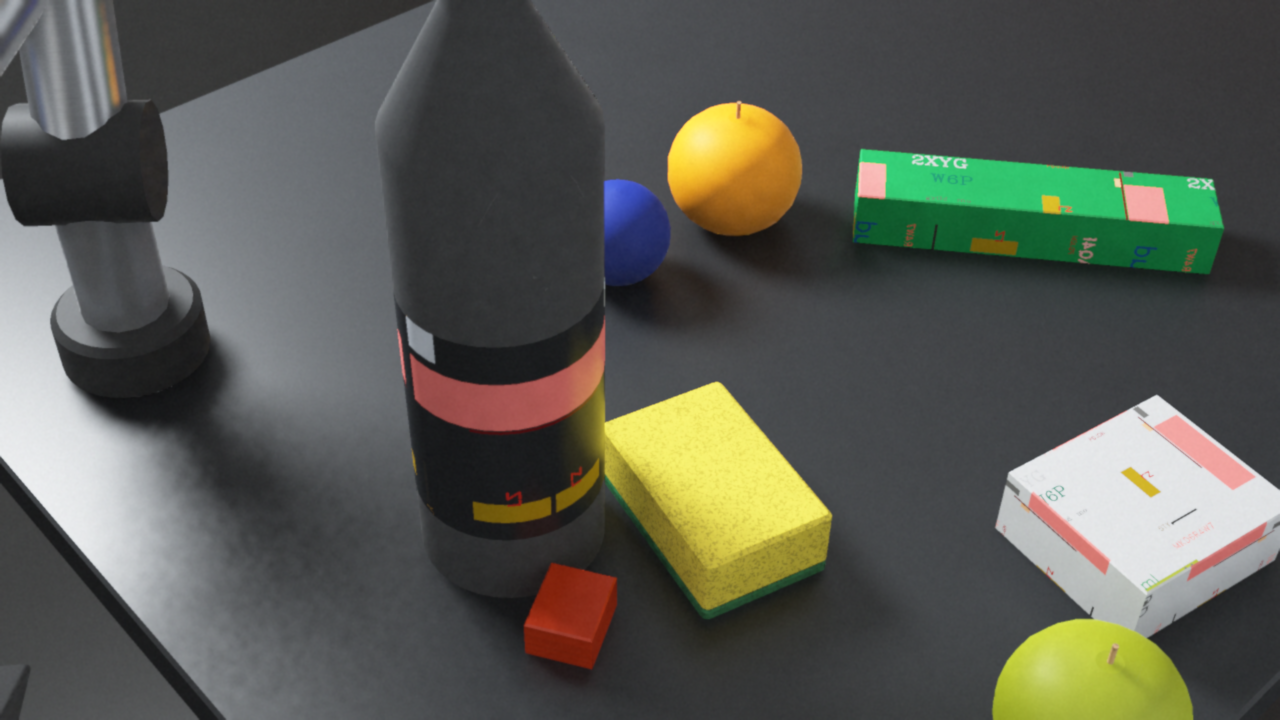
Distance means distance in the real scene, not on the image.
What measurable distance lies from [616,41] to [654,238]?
276 millimetres

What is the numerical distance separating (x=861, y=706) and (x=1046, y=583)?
117 millimetres

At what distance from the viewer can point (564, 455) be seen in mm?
690

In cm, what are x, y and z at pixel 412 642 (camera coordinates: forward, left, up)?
(72.0, 10.2, -12.7)

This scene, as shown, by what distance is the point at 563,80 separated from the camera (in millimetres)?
593

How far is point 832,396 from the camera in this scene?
0.843 meters

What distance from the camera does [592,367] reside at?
2.216 ft

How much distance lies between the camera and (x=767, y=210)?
0.909m

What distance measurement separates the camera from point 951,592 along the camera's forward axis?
2.447 feet

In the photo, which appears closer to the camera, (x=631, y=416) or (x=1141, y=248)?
(x=631, y=416)

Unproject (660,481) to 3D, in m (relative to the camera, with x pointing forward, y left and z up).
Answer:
(0.743, -0.010, -0.056)

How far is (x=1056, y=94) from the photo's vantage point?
1062 millimetres

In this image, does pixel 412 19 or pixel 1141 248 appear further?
pixel 412 19

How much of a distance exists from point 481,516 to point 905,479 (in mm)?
224

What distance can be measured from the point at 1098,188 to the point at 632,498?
1.161 ft

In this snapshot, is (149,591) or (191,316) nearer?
(149,591)

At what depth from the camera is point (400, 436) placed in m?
0.817
